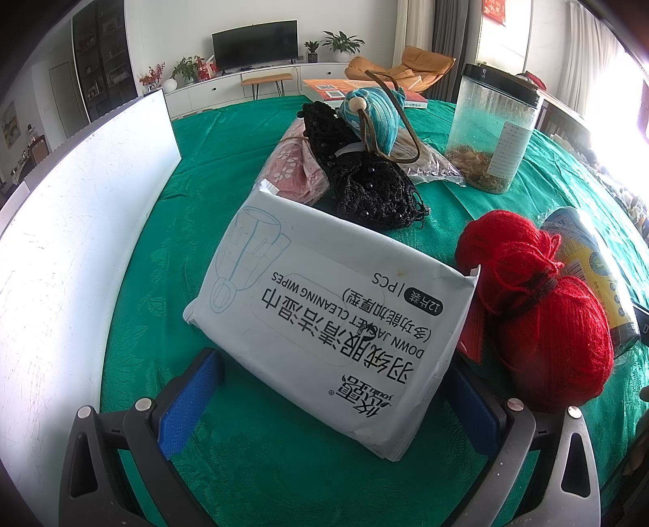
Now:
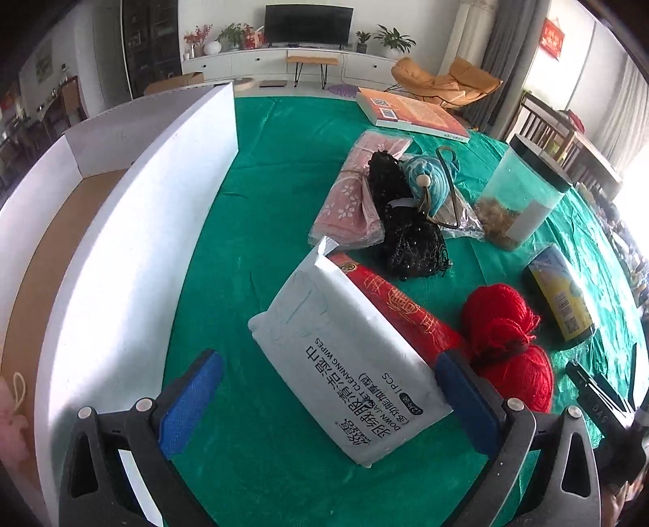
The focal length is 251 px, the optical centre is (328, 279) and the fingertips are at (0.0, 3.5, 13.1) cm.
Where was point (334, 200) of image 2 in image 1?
[270, 167]
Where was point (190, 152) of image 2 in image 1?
[114, 155]
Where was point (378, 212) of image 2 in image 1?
[319, 164]
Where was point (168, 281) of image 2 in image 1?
[96, 295]
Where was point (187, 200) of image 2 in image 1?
[116, 205]
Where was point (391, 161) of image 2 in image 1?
[326, 109]
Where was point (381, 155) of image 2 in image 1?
[311, 103]
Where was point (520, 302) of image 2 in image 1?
[527, 223]
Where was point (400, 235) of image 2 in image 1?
[348, 177]
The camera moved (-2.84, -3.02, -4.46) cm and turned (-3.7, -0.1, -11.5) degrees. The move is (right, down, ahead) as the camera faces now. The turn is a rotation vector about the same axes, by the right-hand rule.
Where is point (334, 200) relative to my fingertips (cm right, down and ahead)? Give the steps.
Same point in image 1: (270, 167)
Lens distortion: too large to triangulate
Depth: about 20.1 cm
Right of the camera: about 0.6 cm
Down from the camera: about -6.5 cm
From the fingertips = (right, down, depth) - fingertips = (0.6, -6.5, 20.1) - (0.0, 3.5, 13.1) = (0.6, -10.0, 7.0) cm
Would closing now pinch that exact spot? no
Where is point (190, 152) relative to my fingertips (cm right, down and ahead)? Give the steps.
Same point in image 1: (114, 155)
Lens distortion: too large to triangulate
Depth: about 15.3 cm
Right of the camera: about -10.5 cm
Down from the camera: about -9.7 cm
From the fingertips = (right, down, depth) - fingertips = (-10.5, -9.7, 15.3) - (0.0, 3.5, 13.1) = (-10.5, -13.2, 2.2) cm
Would closing now pinch that exact spot? no
